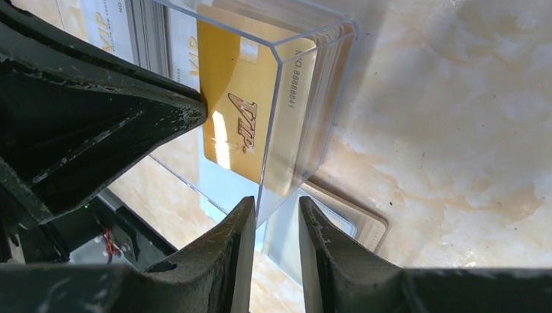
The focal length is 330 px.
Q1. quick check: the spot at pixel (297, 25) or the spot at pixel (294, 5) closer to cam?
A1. the spot at pixel (297, 25)

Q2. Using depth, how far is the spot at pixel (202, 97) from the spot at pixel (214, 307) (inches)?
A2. 4.8 in

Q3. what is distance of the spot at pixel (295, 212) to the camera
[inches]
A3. 8.8 in

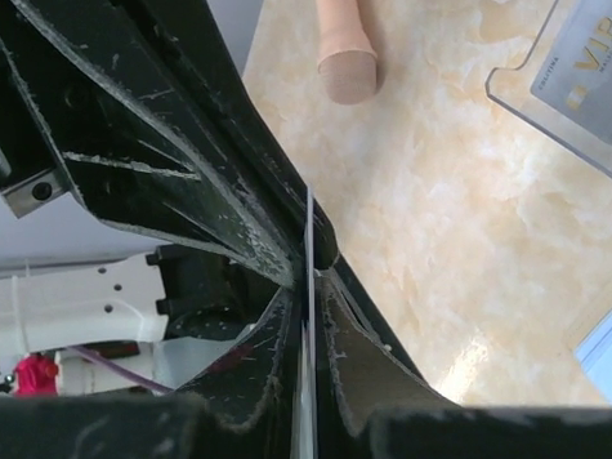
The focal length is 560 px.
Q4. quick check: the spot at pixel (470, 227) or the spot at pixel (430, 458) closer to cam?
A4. the spot at pixel (430, 458)

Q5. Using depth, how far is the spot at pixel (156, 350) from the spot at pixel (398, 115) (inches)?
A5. 29.4 in

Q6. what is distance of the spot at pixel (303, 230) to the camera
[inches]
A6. 5.2 in

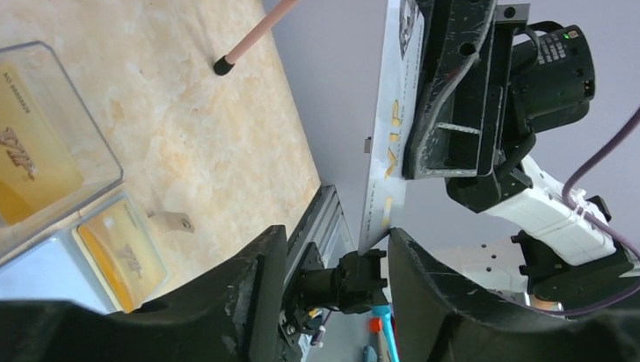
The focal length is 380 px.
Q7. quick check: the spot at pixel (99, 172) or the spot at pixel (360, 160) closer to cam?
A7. the spot at pixel (99, 172)

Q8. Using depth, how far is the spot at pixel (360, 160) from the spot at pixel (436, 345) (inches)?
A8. 30.7 in

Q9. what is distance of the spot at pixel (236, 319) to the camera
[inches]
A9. 2.9 in

